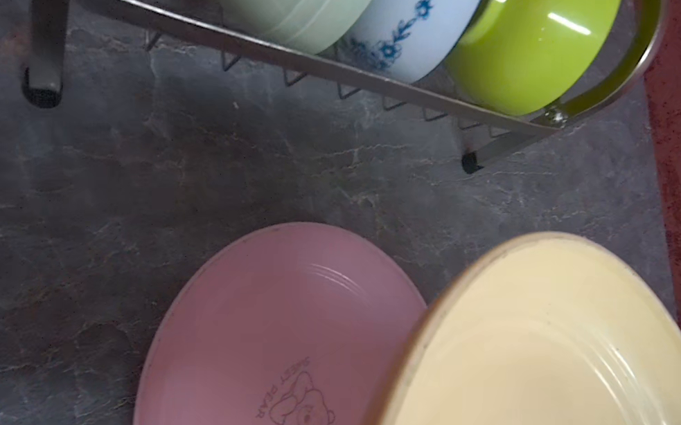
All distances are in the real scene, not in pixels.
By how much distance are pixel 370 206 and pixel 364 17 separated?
0.132 metres

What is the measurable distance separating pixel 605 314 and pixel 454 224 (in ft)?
0.725

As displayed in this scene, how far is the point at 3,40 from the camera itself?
223mm

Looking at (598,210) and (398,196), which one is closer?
(398,196)

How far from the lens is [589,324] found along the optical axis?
163mm

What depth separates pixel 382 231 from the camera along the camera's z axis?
0.335 meters

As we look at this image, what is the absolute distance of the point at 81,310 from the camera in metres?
0.209

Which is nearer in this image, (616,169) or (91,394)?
(91,394)

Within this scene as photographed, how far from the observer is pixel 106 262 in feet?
0.728

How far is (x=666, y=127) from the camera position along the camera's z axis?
2.356ft

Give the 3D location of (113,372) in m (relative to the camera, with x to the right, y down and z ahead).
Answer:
(-0.108, 0.071, 0.210)

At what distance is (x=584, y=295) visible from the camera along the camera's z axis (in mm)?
158

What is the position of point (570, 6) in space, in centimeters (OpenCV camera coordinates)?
(12.0, -9.8, 26.9)

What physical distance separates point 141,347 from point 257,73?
0.170 m

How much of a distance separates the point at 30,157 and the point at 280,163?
13.3 cm

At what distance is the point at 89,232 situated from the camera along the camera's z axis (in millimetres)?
221

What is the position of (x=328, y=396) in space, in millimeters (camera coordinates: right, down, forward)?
(-8, 104, 268)

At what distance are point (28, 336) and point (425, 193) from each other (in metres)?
0.276

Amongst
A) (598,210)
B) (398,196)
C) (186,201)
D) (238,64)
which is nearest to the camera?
(186,201)

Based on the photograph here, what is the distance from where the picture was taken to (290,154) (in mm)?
304

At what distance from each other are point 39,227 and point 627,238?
595mm

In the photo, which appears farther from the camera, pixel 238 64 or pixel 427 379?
pixel 238 64

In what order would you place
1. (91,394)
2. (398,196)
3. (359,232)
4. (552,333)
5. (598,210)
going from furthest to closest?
(598,210)
(398,196)
(359,232)
(91,394)
(552,333)
